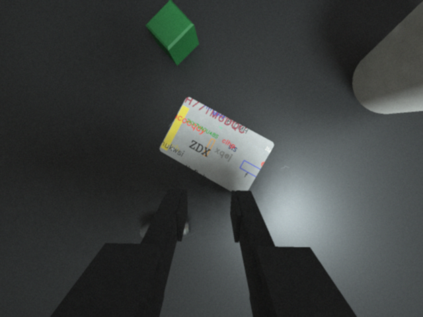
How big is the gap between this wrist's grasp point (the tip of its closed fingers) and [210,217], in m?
0.035

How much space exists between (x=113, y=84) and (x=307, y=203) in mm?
200

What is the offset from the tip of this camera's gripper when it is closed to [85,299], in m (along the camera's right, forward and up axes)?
(-0.034, -0.079, -0.009)

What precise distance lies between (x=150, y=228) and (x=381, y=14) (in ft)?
0.747

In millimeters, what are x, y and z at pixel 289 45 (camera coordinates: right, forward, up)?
(64, 149, 93)

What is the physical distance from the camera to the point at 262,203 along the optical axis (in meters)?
0.155

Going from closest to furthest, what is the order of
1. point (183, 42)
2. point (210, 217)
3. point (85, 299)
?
point (85, 299)
point (183, 42)
point (210, 217)

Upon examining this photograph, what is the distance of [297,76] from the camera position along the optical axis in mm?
149

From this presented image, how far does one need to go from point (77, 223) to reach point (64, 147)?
0.073m

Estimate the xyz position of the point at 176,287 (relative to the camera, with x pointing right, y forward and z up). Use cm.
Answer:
(-3.2, 16.4, -11.7)

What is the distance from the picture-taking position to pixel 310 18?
147 millimetres

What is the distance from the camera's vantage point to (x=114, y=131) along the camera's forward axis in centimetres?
16.5

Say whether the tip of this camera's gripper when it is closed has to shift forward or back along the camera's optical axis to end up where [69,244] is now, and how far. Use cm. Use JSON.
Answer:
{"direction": "forward", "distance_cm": 4.1}

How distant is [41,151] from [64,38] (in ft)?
0.355

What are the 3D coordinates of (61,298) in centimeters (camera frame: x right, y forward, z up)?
(-14.5, 17.5, -13.5)

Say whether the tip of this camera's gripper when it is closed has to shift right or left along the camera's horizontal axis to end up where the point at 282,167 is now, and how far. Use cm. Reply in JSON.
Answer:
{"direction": "right", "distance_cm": 6.1}

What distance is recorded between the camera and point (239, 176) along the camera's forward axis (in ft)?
0.509

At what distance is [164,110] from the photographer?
6.31 inches

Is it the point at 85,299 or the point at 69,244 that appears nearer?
the point at 85,299

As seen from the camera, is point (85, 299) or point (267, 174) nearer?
point (85, 299)

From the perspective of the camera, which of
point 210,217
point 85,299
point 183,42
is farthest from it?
point 210,217

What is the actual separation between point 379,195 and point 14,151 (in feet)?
1.085

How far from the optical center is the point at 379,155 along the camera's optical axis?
14.6 cm

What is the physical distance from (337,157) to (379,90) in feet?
0.175

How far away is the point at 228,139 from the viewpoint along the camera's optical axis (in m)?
0.155

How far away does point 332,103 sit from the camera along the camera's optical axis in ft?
0.484
